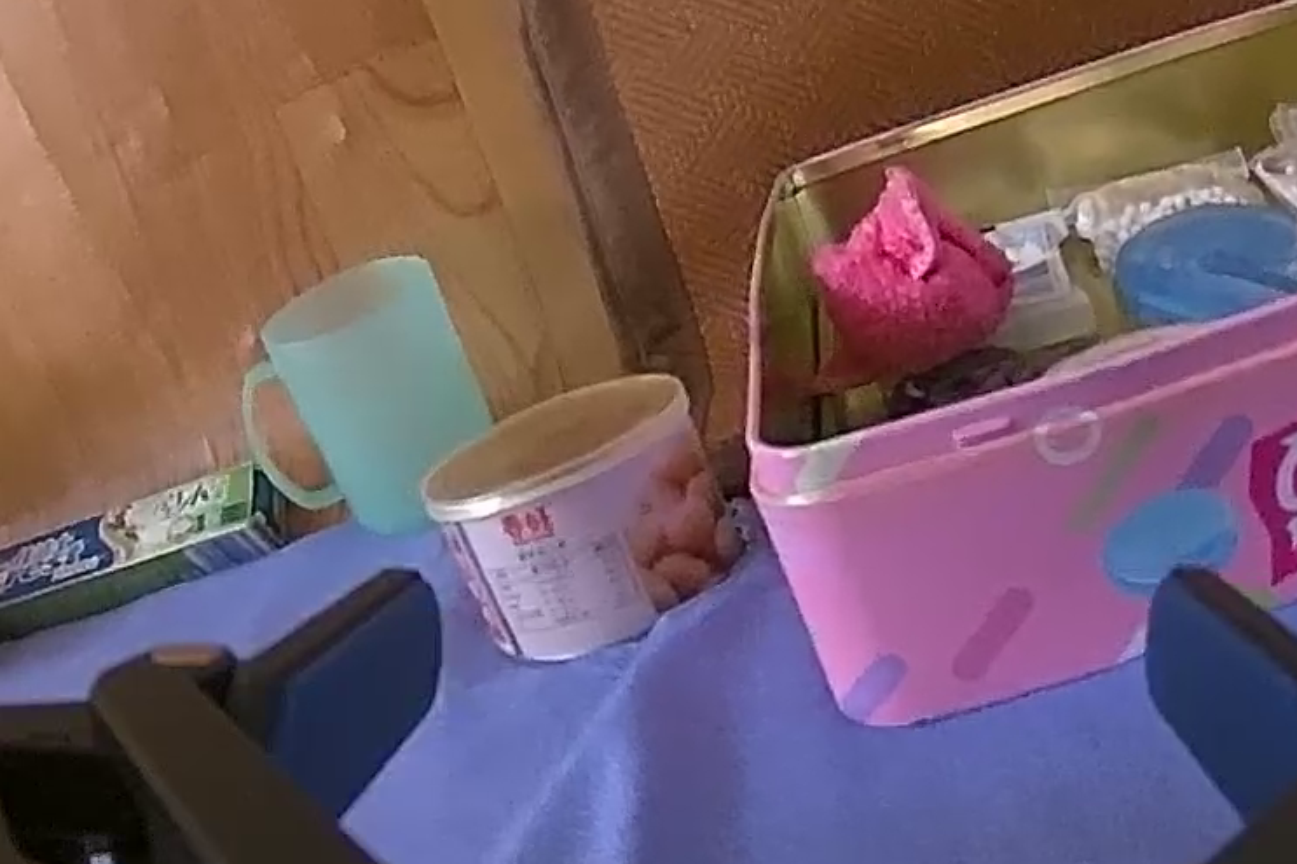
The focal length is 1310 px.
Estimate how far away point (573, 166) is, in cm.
57.2
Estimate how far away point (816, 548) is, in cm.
25.7
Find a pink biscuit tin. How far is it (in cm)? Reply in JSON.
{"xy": [964, 557], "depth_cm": 25.4}
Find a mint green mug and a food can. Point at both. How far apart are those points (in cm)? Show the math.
Mint green mug: at (372, 367), depth ≈ 50.7 cm
Food can: at (585, 517), depth ≈ 34.2 cm
Gap across the image ≈ 11.6 cm
Depth gap = 50.7 - 34.2 = 16.5 cm
Distance = √(gap across the image² + depth gap²) = √(11.6² + 16.5²) = 20.2 cm
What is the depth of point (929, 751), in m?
0.257
